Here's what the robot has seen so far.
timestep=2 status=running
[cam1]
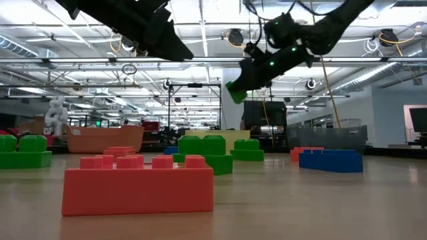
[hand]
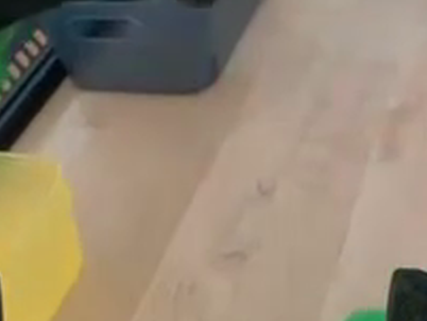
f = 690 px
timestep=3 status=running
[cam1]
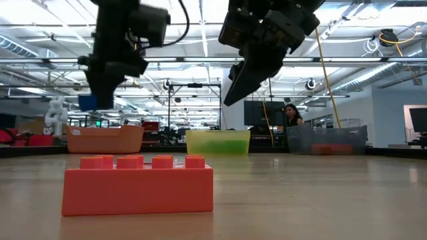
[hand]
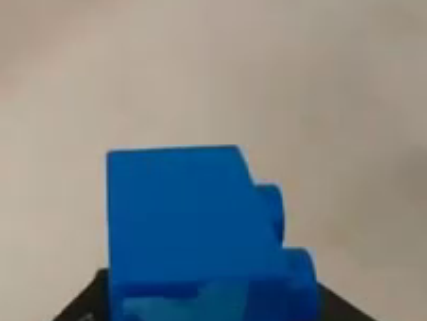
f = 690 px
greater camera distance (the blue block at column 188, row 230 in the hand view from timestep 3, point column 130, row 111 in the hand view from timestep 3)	Point column 130, row 111 in the hand view from timestep 3
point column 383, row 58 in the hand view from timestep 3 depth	193 mm
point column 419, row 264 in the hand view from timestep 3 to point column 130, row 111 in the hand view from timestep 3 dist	96 mm
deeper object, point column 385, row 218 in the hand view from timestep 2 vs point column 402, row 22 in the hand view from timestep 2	Point column 402, row 22 in the hand view from timestep 2
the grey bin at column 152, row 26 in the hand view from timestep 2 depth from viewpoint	466 mm
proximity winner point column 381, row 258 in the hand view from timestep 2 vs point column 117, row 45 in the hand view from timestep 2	Point column 381, row 258 in the hand view from timestep 2
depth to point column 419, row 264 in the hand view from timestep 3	205 mm
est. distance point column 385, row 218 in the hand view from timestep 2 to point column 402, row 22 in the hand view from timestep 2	189 mm
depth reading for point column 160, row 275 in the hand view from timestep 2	380 mm
